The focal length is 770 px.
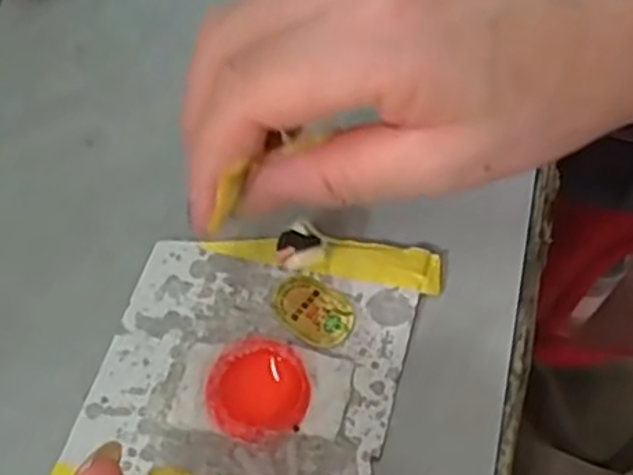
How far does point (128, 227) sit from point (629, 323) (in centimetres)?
98.1

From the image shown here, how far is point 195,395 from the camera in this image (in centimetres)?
23.1

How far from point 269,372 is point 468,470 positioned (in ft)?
0.212

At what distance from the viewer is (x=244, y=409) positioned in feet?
0.735

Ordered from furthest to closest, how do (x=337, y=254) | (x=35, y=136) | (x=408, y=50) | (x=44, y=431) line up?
1. (x=35, y=136)
2. (x=337, y=254)
3. (x=44, y=431)
4. (x=408, y=50)

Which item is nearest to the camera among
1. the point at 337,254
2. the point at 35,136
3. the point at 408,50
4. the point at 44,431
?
the point at 408,50

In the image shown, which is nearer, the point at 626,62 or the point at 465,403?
the point at 626,62

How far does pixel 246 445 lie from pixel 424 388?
57mm

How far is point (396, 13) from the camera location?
0.182 m

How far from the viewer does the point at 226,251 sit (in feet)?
0.839

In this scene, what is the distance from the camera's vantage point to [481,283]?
0.258 metres

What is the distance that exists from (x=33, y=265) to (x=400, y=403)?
0.129m

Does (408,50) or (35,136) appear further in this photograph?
(35,136)

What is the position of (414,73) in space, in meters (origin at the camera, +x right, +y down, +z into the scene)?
(0.024, -0.039, 0.185)

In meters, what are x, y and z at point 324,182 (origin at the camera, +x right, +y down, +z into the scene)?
(0.002, -0.015, 0.213)

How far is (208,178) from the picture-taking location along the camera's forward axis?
0.670 ft

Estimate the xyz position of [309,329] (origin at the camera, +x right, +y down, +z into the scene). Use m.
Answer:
(-0.002, 0.029, 0.242)

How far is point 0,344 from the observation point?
24.3cm

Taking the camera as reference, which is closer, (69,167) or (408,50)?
(408,50)

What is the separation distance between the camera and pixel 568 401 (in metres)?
0.409

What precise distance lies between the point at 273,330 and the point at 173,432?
0.143 feet

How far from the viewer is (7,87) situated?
11.52 inches

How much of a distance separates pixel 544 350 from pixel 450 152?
2.402 feet
